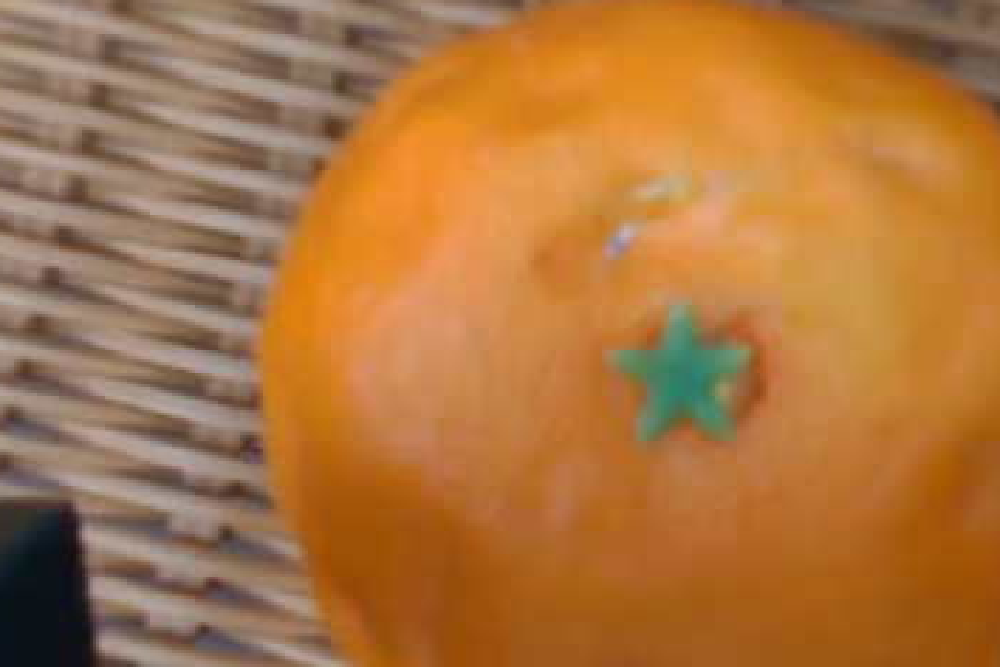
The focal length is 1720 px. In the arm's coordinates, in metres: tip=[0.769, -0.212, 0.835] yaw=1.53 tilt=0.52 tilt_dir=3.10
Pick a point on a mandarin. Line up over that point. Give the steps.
Mandarin: pixel (687, 394)
Going straight down, the gripper lands at: (633, 538)
Error right in the image ~ 0.004 m
Error up in the image ~ 0.010 m
Image right, in the arm's axes = (cos(yaw), sin(yaw)) = (cos(1.53), sin(1.53)) = (0.041, 0.999)
Image up, in the arm's axes = (-sin(yaw), cos(yaw)) = (-0.999, 0.041)
Move = error right * image right + error up * image up = 0.004 * (0.041, 0.999) + 0.010 * (-0.999, 0.041) = (-0.010, 0.004) m
Target = tip + move = (0.769, -0.212) + (-0.010, 0.004) = (0.759, -0.208) m
Length of the move = sqrt((-0.010)**2 + 0.004**2) = 0.011 m
Lined up already (within 0.02 m)? 0.011 < 0.02, so yes
